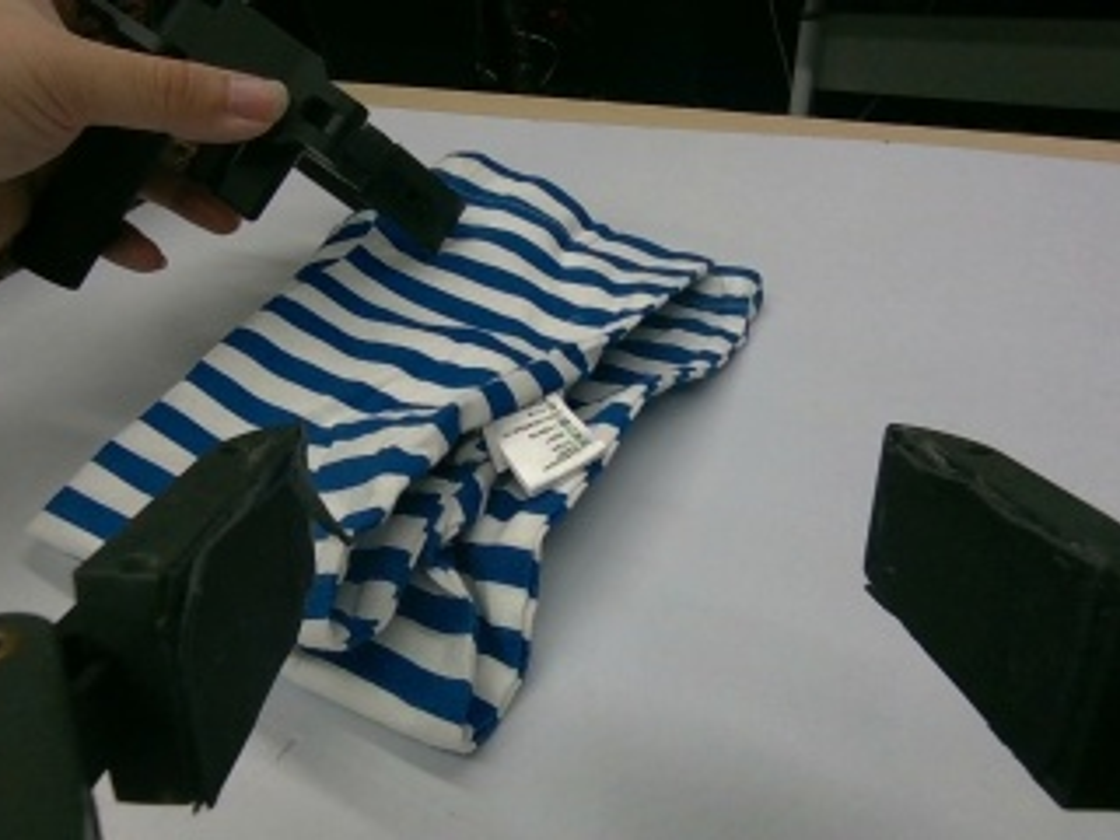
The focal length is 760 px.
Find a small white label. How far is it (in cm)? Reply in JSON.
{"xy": [554, 439], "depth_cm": 20.0}
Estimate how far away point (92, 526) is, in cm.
20.9
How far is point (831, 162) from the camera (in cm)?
37.9
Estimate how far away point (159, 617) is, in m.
0.062
